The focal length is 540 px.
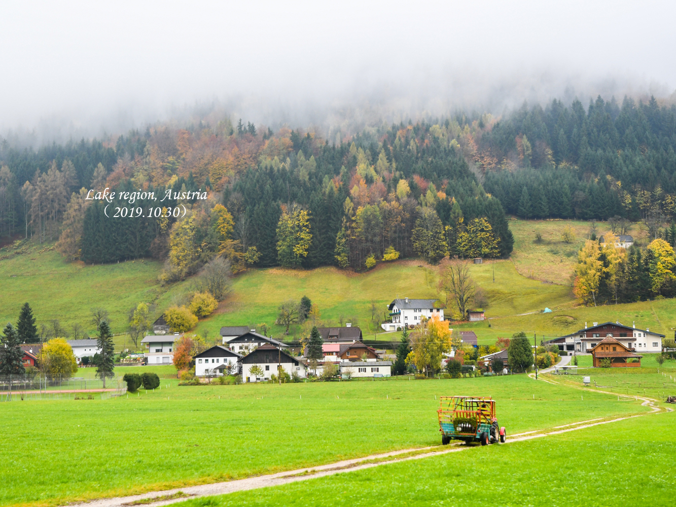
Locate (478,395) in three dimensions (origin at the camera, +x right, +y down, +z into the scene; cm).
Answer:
(1320, 1338, 5115)

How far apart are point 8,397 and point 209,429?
3905cm

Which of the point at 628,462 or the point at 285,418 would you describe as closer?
the point at 628,462

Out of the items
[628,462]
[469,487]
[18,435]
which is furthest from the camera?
[18,435]

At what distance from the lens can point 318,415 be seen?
35.3 metres

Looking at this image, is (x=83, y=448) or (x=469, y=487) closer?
(x=469, y=487)

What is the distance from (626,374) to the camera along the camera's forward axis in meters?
67.7

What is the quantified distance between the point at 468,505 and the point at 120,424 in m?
23.2

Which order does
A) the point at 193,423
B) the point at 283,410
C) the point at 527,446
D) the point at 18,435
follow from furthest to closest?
the point at 283,410 → the point at 193,423 → the point at 18,435 → the point at 527,446

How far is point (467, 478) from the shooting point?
14841mm

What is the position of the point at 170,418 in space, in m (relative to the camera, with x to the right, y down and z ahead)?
(-10.33, 10.17, 33.55)

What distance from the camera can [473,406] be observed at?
25702 mm

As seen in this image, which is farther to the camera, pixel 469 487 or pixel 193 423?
pixel 193 423

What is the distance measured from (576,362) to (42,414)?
68.9 m

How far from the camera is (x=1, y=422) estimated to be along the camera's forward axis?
3139 centimetres

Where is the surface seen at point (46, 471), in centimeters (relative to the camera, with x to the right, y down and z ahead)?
(-926, 695, 1735)

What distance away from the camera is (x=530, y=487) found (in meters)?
14.0

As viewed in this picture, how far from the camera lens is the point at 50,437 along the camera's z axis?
24.6 m

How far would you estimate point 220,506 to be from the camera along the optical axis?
12.9 meters

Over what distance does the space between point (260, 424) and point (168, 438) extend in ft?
22.5

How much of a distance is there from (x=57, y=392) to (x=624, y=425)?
5663 centimetres

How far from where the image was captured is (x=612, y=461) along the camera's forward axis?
57.4ft

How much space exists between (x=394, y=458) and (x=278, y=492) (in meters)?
6.46
